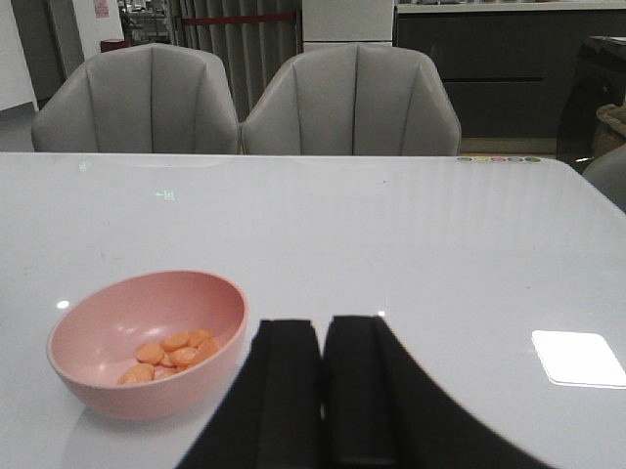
> what is distance between the surface at (354,152) and the surface at (132,85)
Answer in a sentence.
From the surface at (354,152) to the surface at (132,85) it is 56.2 centimeters.
> Report the depth value at the surface at (354,152). Answer in a sentence.
The surface at (354,152) appears at a camera distance of 115.2 centimeters.
> i need the depth for the surface at (298,102)
Answer in a sentence.
The distance from the camera to the surface at (298,102) comes out to 112.2 centimeters.
> What's the distance to the surface at (167,246) from the camera position? Answer in a sentence.
The range from the camera to the surface at (167,246) is 57.2 centimeters.
> distance from camera to the surface at (234,164)? Answer in a sentence.
The surface at (234,164) appears at a camera distance of 84.8 centimeters.
